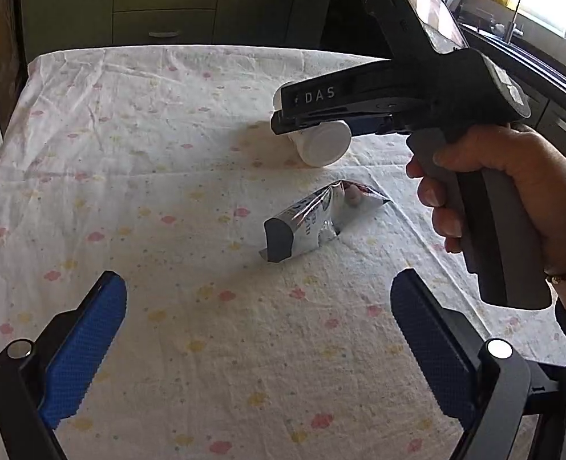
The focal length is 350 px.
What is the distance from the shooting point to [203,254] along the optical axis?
207mm

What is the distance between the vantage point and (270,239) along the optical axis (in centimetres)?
19.8

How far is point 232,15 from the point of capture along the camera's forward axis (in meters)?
1.352

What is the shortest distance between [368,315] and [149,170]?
0.600ft

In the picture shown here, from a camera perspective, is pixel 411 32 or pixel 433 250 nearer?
pixel 411 32

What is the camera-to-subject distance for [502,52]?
742mm

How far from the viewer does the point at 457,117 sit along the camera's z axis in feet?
0.462

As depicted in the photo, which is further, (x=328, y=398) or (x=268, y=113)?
(x=268, y=113)

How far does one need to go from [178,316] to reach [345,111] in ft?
0.470

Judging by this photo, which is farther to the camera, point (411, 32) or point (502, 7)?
point (502, 7)

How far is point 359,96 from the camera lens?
167 mm

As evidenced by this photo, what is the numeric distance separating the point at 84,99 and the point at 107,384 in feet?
0.894

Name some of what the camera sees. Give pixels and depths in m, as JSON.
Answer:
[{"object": "foil wrapper", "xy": [315, 221], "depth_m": 0.212}]

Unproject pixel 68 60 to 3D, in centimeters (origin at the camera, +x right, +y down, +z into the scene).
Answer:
(-24.0, -18.4, 30.5)

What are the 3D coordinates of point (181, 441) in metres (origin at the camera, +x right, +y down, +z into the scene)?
(-0.042, 0.097, 0.133)

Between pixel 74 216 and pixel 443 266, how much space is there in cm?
26.0

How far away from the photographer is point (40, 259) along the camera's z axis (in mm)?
172

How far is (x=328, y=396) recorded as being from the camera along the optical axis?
0.163 meters
